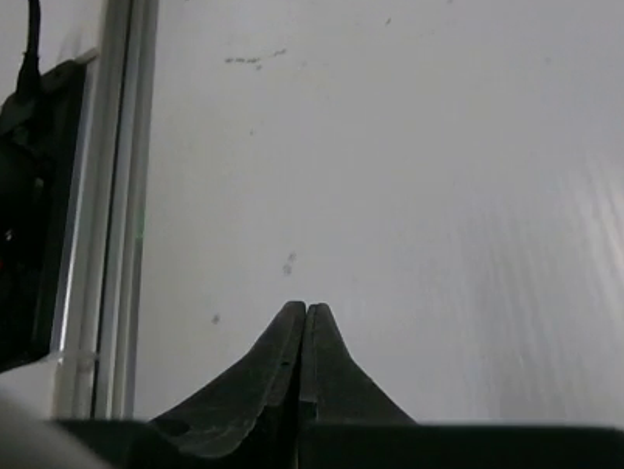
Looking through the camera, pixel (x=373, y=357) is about 8.4 inches away.
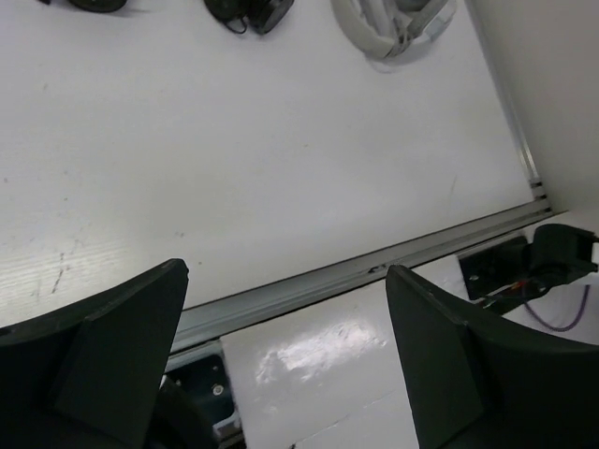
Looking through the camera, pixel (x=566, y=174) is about 30.7 inches away.
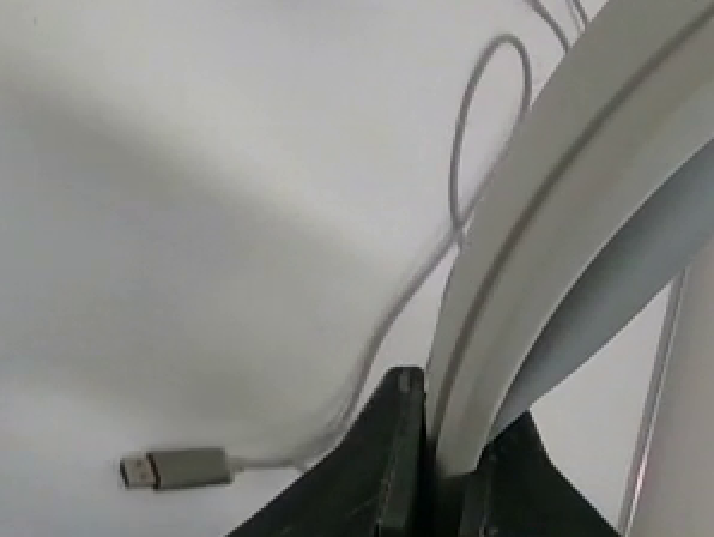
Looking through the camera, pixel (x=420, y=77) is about 20.4 inches away.
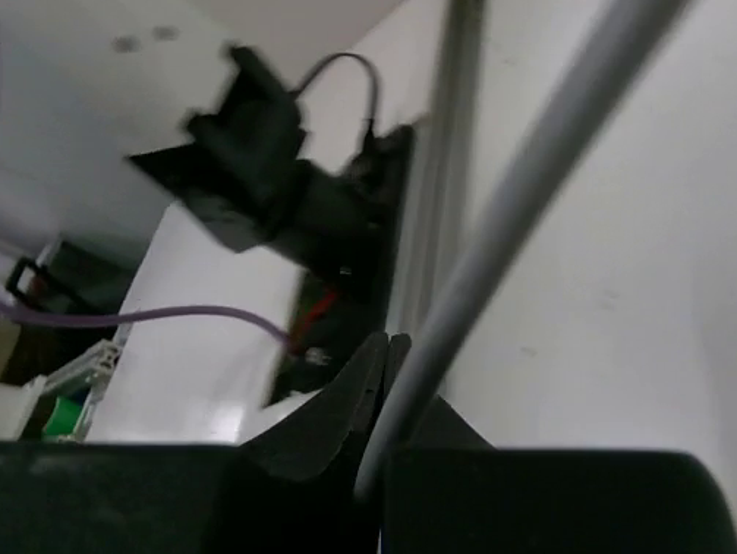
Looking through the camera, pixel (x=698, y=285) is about 7.9 inches away.
